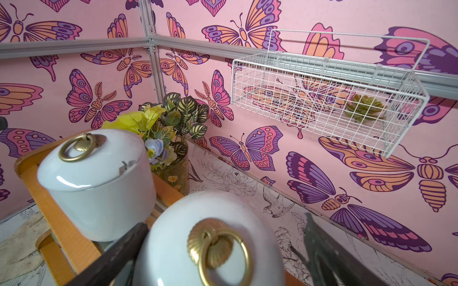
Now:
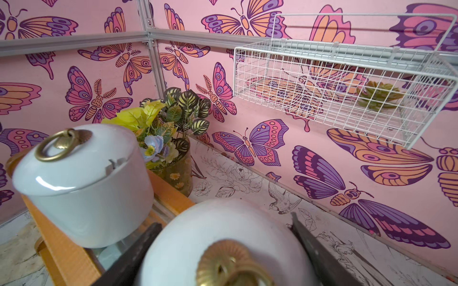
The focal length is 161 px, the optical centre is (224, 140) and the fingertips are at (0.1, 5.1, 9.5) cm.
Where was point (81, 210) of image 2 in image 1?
[94, 206]
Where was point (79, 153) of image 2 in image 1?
[97, 155]
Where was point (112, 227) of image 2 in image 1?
[118, 223]
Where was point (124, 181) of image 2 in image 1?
[133, 181]
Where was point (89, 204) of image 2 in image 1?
[100, 201]
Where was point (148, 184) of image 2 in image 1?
[152, 184]
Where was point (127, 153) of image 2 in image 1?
[136, 156]
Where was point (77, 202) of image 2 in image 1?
[91, 199]
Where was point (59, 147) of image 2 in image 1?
[79, 149]
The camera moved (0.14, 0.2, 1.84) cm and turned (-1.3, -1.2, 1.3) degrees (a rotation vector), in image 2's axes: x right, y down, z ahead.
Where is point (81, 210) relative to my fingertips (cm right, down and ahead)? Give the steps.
Match in image 1: (94, 206)
Lens distortion: small
With the camera's turn undone = (94, 206) rotated by (1.3, 1.2, -1.3) degrees = (102, 204)
Shift in x = 102 − 81 = 21 px
Pixels from centre = 102 − 224 = -122 px
Depth = (focal length × move right − pixels from centre × move ahead) / shift = (161 × 0.14 − (-122) × 1.84) / 21 = (22.54 − (-224.48)) / 21 = 247.02 / 21 = 11.8 cm
Right of the camera ≈ -10.5 cm
Down from the camera ≈ 4.8 cm
From the fingertips = (right, down, depth) − fingertips = (-10.5, 4.8, 11.8) − (0.1, 5.1, 9.5) = (-10.6, -0.3, 2.3) cm
Between the fingers? no
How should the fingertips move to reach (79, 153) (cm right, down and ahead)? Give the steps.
Match in image 1: (97, 155)
Lens distortion: small
With the camera's turn undone = (97, 155) rotated by (1.3, 1.2, -1.3) degrees = (103, 154)
Shift in x = 103 − 79 = 24 px
Pixels from centre = 103 − 224 = -121 px
Depth = (focal length × move right − pixels from centre × move ahead) / shift = (161 × 0.14 − (-121) × 1.84) / 24 = (22.54 − (-222.64)) / 24 = 245.18 / 24 = 10.2 cm
Right of the camera = (x − centre x) × depth / focal length = (79 − 224) × 10.2 / 161 = -9.2 cm
Down from the camera = (y − centre y) × depth / focal length = (153 − 140) × 10.2 / 161 = 0.8 cm
From the fingertips = (right, down, depth) − fingertips = (-9.2, 0.8, 10.2) − (0.1, 5.1, 9.5) = (-9.3, -4.3, 0.7) cm
Between the fingers? no
